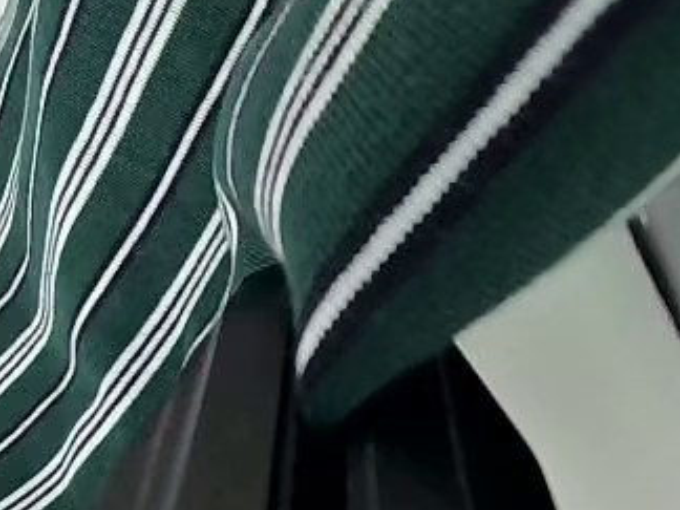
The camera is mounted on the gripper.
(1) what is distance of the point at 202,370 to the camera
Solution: around 6.5 cm
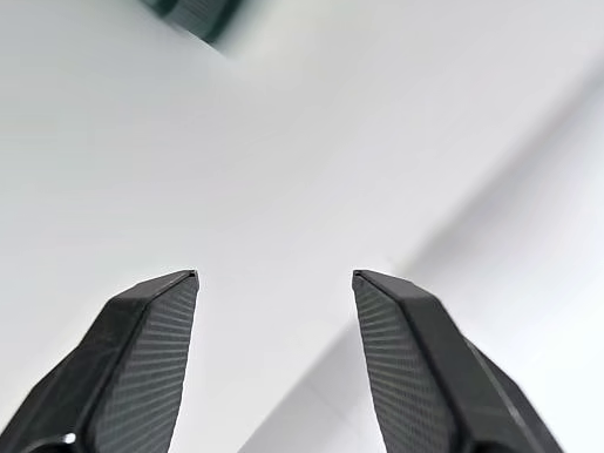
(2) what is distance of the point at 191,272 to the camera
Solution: around 9.5 cm
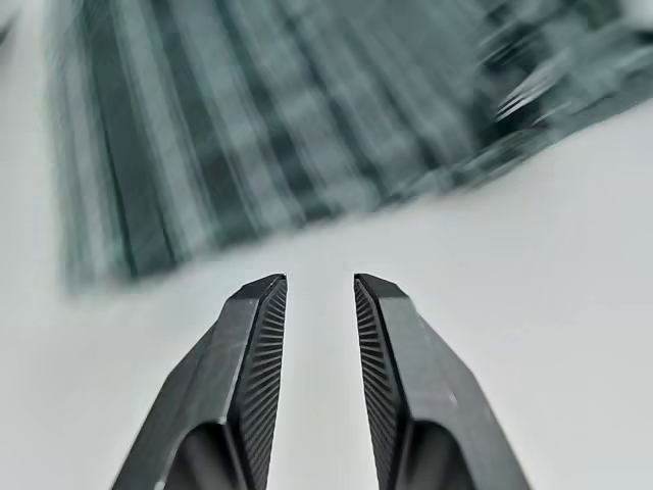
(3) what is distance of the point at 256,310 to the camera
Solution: around 6.9 cm
